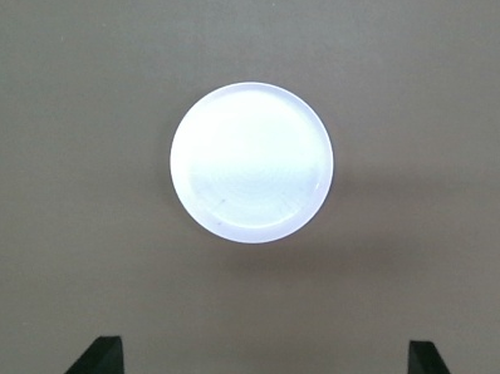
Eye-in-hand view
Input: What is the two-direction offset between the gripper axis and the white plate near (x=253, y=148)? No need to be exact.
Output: The gripper should go 4 centimetres to the left and 4 centimetres up.
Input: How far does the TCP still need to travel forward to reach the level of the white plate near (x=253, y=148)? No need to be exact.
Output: Roughly 41 centimetres.
